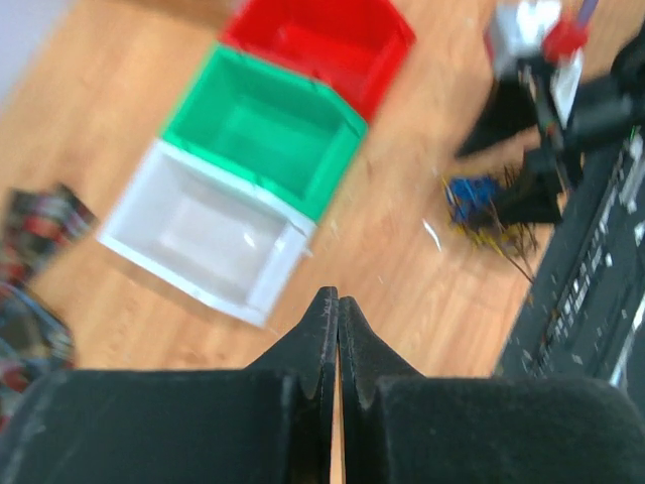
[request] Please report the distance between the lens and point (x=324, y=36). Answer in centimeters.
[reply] 53.5
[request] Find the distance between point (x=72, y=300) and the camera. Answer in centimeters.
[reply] 51.8
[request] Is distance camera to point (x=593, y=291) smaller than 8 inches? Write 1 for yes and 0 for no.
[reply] 0
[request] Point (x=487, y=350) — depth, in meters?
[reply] 0.426
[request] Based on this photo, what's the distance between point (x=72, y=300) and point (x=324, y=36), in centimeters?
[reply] 43.6
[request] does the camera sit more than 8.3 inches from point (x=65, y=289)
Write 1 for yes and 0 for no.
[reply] 1
